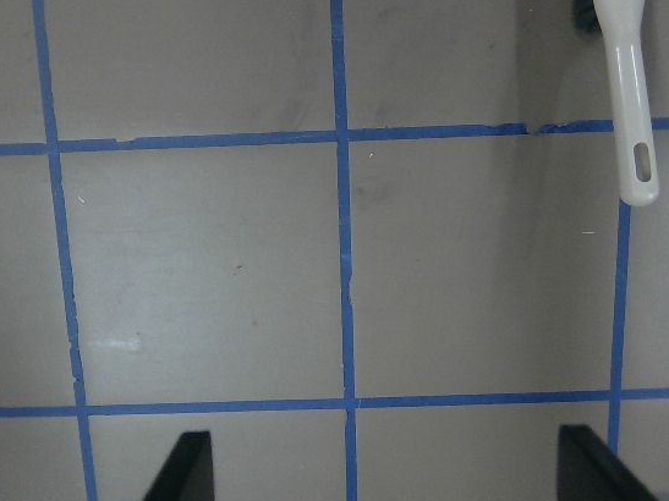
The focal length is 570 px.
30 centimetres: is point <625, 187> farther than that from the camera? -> yes
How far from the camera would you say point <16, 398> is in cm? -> The depth is 52.4 centimetres.
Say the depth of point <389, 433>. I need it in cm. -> Looks like 52.2 centimetres.
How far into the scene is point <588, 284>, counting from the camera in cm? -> Close to 49.2 centimetres.
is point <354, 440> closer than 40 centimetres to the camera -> no
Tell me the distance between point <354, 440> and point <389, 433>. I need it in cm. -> They're about 3.3 centimetres apart.
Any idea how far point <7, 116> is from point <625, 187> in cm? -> Estimated: 49.0 centimetres.
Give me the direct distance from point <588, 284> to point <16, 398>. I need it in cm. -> Around 52.4 centimetres, point to point.
